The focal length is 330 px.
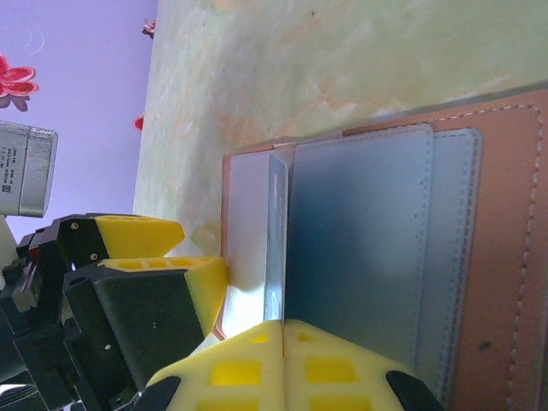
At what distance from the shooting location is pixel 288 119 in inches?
6.00

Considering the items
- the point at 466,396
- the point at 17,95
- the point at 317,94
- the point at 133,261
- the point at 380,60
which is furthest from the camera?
the point at 17,95

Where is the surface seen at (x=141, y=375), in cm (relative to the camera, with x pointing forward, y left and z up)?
(14.5, 5.9, -7.4)

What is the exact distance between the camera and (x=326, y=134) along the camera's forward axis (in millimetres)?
127

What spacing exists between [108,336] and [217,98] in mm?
169

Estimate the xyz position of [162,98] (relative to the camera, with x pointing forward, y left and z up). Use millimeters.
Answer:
(430, 148, 139)

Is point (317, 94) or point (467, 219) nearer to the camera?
point (467, 219)

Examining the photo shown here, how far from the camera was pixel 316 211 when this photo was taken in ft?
0.419

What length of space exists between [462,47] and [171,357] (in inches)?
6.26

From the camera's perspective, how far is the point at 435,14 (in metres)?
0.090

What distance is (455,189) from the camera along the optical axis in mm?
81

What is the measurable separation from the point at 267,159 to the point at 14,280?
0.444 ft

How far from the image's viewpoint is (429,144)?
0.088 meters

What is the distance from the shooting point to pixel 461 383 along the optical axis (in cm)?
7.5

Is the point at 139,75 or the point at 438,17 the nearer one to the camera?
the point at 438,17

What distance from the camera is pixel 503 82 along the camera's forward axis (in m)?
0.074

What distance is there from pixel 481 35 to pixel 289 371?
0.087 m

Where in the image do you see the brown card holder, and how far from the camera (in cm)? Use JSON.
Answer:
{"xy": [501, 258], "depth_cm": 7.0}
